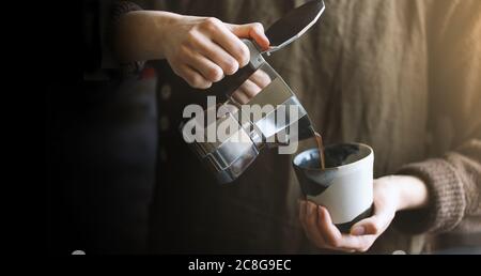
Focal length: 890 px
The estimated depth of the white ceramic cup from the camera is 92.3 centimeters.
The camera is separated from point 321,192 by 93.8 centimeters.
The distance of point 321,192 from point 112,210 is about 23.6 centimeters.
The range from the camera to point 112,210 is 99.8 centimeters.
